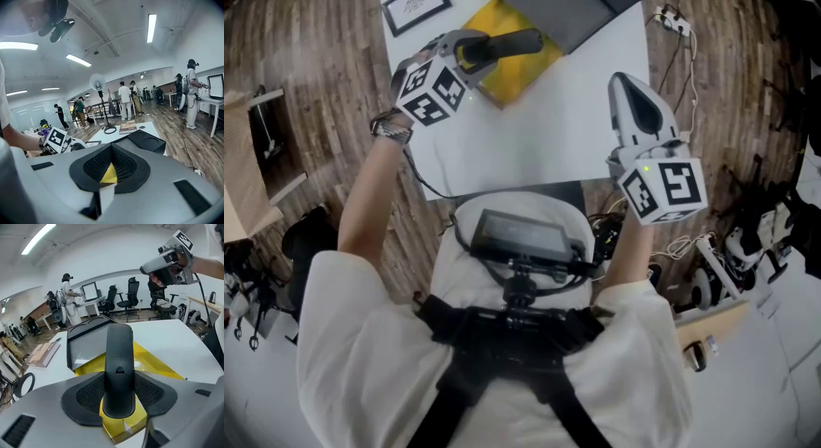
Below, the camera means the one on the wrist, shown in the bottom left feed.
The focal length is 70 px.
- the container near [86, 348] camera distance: 22.8 cm
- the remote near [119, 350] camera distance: 10.7 cm
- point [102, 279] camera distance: 216.7 cm
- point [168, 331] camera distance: 28.2 cm
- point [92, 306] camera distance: 285.7 cm
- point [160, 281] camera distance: 15.7 cm
